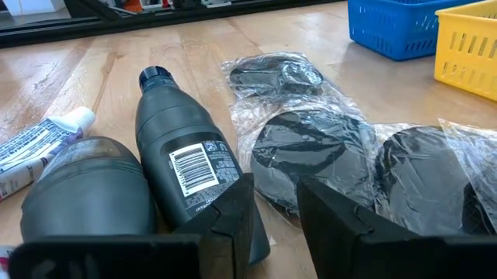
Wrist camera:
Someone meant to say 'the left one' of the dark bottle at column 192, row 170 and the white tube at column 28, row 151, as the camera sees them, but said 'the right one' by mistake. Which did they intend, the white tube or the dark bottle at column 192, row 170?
The white tube
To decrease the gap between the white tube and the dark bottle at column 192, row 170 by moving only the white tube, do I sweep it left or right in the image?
Right
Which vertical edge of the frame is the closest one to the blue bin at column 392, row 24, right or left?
Right
